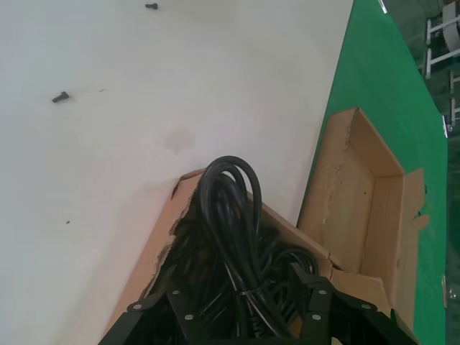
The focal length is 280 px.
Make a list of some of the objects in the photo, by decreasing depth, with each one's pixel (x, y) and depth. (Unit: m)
- brown cardboard box: [361, 204], 0.488 m
- brown cardboard box: [144, 274], 0.194 m

